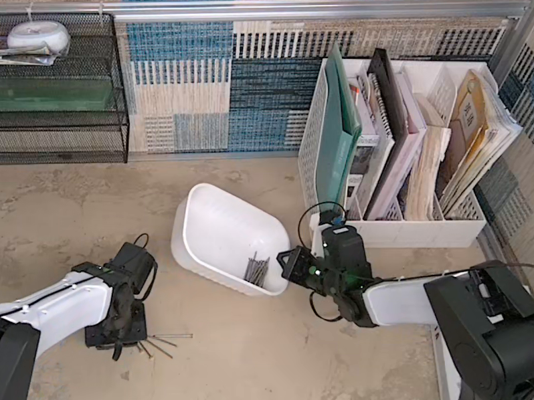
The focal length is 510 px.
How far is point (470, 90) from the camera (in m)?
1.016
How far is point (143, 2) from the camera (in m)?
0.961
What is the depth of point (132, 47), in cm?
104.6
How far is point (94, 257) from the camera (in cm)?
105.0
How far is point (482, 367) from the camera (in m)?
0.510
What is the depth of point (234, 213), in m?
0.990
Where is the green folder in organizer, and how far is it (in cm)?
(339, 126), 84.0 cm
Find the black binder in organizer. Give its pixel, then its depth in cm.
(380, 69), 94.3 cm
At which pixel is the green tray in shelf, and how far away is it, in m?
(43, 95), 0.970 m
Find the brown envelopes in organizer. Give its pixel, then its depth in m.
(484, 130), 0.907 m
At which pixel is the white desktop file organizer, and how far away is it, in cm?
(395, 154), 86.9 cm
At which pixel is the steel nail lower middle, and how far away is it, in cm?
(191, 382), 89.4 cm
